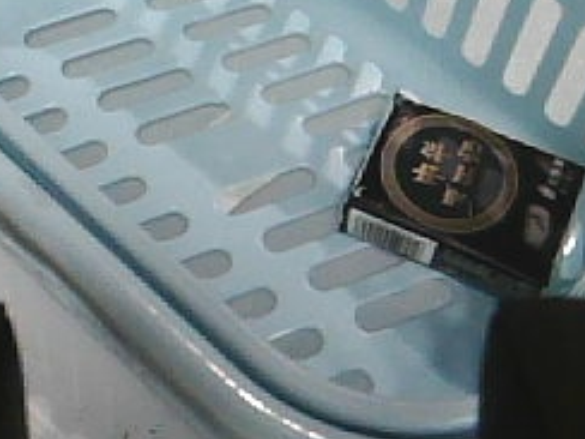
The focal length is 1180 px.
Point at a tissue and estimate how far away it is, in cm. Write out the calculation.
Pixel: (466, 193)
Edge pixels: (365, 163), (570, 238)
Size in the image = √((570 − 365)² + (238 − 163)²) = 218 px
Real size ≈ 7.3 cm
Depth = focal length × real size ÷ size in the image = 1180 × 7.3 ÷ 218 = 39.5 cm
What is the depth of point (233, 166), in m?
0.44
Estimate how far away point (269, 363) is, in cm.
21.7
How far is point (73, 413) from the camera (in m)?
0.40
